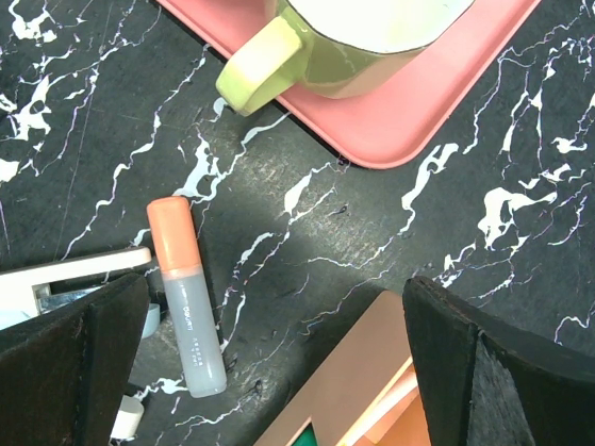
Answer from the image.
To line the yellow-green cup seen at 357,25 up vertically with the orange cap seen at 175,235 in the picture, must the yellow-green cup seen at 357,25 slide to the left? yes
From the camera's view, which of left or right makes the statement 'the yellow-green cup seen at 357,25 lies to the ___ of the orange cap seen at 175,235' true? right
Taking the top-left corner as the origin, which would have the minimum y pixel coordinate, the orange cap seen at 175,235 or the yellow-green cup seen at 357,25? the yellow-green cup
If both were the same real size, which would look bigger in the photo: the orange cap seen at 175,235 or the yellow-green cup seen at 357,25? the yellow-green cup
